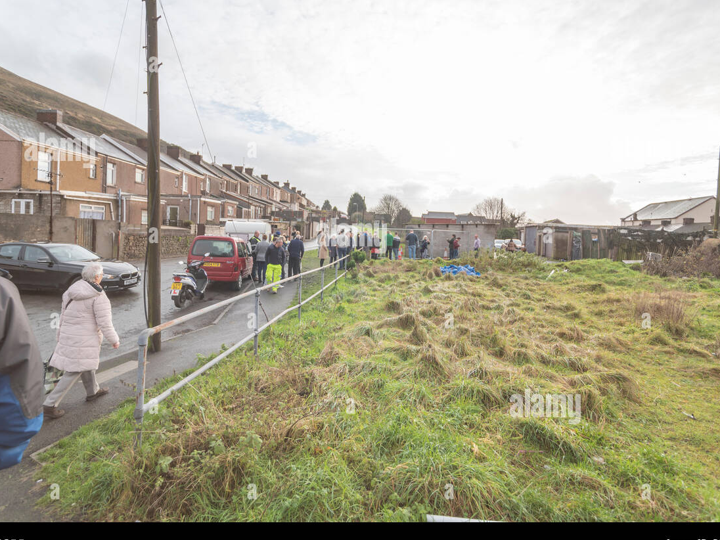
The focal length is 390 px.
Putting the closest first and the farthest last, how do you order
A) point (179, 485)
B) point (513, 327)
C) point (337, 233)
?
point (179, 485) < point (513, 327) < point (337, 233)

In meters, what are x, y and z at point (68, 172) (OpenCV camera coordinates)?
(-21.72, -7.26, 28.18)

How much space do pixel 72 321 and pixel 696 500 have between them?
6.05 metres

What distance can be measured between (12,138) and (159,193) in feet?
94.7

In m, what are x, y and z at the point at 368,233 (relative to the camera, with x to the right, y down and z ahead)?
(0.50, -2.15, 22.76)

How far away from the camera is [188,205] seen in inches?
1546

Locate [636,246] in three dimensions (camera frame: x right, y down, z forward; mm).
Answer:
(16237, -1373, 23071)

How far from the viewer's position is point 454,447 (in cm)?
332

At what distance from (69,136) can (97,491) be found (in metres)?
36.7

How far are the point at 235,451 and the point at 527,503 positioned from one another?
220 centimetres

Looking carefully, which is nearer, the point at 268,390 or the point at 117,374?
the point at 268,390

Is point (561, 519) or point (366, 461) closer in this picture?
point (561, 519)

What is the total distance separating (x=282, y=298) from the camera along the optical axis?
11567 millimetres

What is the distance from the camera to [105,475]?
2.93 meters

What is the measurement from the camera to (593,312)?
32.3 feet

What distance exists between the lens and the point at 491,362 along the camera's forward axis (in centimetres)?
557

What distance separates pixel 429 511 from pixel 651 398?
12.7 ft

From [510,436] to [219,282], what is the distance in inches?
489

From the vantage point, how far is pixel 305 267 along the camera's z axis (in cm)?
2011

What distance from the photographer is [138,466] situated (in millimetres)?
2884

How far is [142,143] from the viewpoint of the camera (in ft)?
151
